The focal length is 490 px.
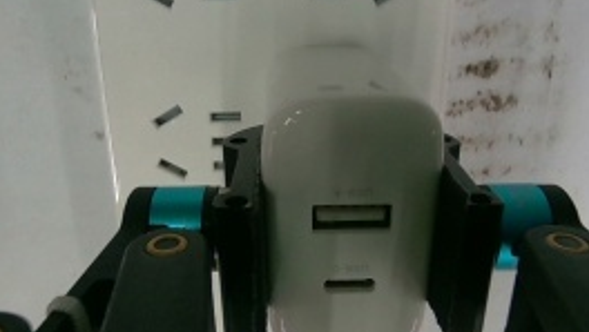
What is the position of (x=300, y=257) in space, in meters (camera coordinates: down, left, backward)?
(0.017, -0.001, -0.090)

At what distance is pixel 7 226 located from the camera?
0.518 feet

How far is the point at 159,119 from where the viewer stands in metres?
0.121

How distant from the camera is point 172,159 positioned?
0.125 metres

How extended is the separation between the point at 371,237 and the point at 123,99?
0.070 meters

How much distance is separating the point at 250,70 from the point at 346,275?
5.6 cm

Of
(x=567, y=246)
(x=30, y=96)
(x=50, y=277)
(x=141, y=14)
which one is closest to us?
(x=567, y=246)

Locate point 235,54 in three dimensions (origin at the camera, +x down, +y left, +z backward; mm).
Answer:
(-27, 14, -117)

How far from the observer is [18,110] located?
14.6 centimetres

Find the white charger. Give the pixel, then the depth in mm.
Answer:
(351, 226), 89 mm

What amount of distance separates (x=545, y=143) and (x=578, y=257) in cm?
10.2

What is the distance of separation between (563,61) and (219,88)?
109 millimetres

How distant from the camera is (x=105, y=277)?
77 millimetres

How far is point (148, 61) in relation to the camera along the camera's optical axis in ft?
0.382

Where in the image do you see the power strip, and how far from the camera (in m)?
[264,12], 0.114 m

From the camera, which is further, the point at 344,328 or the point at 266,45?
the point at 266,45

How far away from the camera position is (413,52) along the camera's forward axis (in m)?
0.121

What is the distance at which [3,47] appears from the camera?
0.457 feet

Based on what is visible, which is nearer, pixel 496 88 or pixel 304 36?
pixel 304 36
